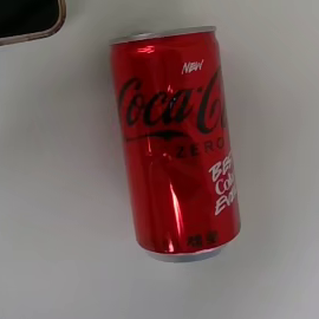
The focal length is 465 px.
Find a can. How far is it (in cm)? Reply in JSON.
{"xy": [174, 143], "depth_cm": 20.4}
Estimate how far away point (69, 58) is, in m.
0.238
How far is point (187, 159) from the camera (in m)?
0.205
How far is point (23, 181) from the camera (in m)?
0.234
